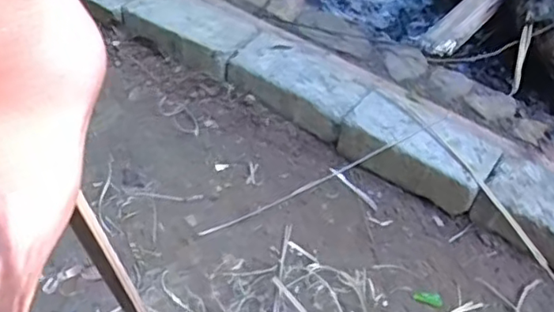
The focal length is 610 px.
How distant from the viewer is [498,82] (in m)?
1.073

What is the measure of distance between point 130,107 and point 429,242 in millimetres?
480

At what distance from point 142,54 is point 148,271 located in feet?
1.324

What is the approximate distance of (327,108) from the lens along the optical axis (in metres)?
0.889

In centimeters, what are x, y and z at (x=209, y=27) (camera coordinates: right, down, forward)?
(-10.8, -20.5, 98.0)

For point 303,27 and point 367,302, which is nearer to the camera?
point 367,302

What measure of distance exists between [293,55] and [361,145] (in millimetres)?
195

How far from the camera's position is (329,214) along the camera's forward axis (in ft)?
2.772

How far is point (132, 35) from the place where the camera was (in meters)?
1.017

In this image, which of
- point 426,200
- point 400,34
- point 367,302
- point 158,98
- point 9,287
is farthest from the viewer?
point 400,34

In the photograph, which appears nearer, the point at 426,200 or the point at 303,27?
the point at 426,200

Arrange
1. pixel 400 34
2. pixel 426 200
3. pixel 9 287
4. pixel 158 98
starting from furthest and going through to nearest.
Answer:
pixel 400 34, pixel 158 98, pixel 426 200, pixel 9 287

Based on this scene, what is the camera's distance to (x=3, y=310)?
0.476 feet

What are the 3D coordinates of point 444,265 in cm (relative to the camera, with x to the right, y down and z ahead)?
(21.9, 14.3, 79.8)

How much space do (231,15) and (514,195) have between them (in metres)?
0.530

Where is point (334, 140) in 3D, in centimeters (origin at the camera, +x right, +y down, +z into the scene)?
(8.6, -2.2, 90.9)

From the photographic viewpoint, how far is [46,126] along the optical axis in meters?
0.161

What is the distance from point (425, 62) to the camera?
1023 mm

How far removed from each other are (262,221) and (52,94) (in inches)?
26.56

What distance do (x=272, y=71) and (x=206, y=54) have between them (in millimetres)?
108

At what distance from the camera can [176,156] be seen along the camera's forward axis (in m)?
0.897

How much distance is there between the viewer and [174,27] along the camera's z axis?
0.981 metres
